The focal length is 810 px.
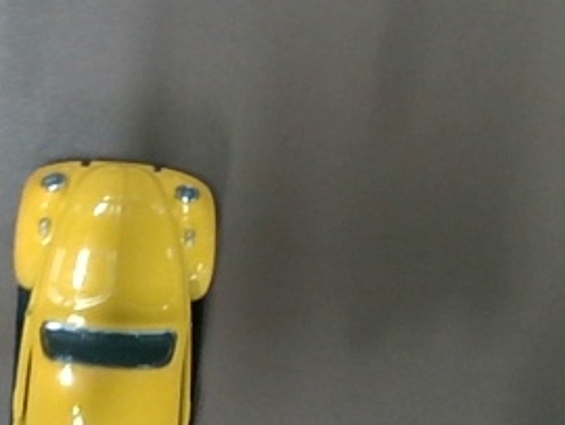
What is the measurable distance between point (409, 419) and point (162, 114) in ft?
0.34

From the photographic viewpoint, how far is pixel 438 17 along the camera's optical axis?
0.21m

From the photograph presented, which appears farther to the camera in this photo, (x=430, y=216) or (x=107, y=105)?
(x=430, y=216)

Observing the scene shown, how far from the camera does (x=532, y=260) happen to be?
0.22 metres

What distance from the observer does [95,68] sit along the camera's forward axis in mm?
193

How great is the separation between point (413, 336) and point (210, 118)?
79 millimetres

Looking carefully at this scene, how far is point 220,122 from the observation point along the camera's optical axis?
0.661 feet

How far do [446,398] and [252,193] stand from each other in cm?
7.7

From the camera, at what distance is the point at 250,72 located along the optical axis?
0.658ft

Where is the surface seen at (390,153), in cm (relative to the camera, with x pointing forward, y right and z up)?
(21.1, 2.7, 1.5)

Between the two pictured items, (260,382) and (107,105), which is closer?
(107,105)

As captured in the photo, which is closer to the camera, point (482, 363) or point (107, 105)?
point (107, 105)

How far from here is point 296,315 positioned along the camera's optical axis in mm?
214

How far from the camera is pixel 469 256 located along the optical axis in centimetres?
22.0

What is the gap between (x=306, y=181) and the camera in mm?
208

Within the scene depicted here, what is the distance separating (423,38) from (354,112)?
25 millimetres

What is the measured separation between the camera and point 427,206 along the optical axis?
216mm

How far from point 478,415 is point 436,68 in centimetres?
9.3

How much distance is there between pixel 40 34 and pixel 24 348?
0.07 metres

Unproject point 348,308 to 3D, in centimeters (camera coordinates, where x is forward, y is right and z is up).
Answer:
(21.7, 1.6, -2.5)

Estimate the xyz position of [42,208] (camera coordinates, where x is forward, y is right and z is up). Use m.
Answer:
(0.181, -0.055, 0.001)
